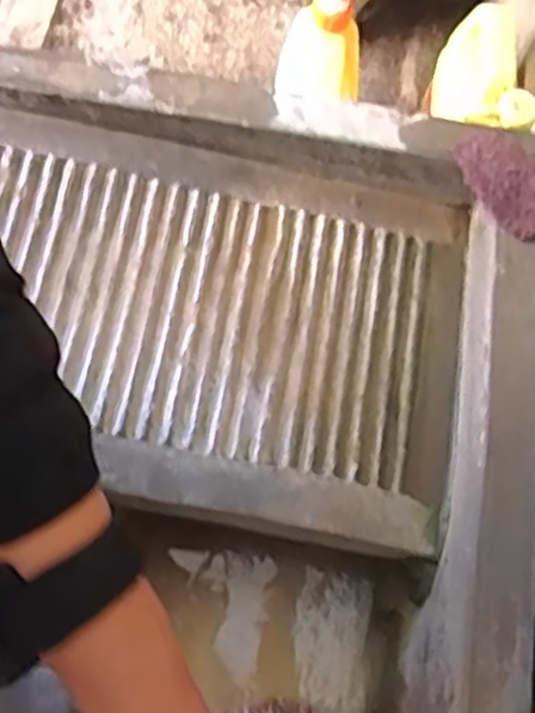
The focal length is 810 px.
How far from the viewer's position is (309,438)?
54.1 cm

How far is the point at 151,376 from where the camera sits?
53.8 centimetres

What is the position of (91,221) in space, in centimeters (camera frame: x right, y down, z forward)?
(-12.4, -9.5, 56.3)

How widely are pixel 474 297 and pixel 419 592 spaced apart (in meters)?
0.206

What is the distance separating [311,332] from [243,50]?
45.3 centimetres

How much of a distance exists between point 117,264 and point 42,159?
9.4cm

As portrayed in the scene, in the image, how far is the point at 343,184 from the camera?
0.597m

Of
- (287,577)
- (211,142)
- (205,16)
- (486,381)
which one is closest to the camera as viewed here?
(486,381)

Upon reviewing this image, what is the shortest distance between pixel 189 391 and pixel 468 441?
18.2cm

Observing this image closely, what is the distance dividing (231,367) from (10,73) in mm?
252

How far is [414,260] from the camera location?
23.26 inches

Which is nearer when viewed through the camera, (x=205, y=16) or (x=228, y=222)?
(x=228, y=222)

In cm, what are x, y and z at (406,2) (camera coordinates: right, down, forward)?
(14.6, -37.3, 85.1)

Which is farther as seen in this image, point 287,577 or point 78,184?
point 287,577

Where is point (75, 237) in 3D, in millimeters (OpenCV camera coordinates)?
(-134, -84, 558)

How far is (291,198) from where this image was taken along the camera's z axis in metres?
0.584

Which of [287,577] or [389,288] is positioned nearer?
[389,288]

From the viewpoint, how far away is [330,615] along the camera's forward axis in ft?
2.206

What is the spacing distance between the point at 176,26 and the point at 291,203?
0.415 metres

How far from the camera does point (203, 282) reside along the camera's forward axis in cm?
56.1

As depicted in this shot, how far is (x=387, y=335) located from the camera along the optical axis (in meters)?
0.573

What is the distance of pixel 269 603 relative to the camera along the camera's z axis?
0.673 meters

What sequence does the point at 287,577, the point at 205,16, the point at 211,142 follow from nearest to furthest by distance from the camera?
1. the point at 211,142
2. the point at 287,577
3. the point at 205,16
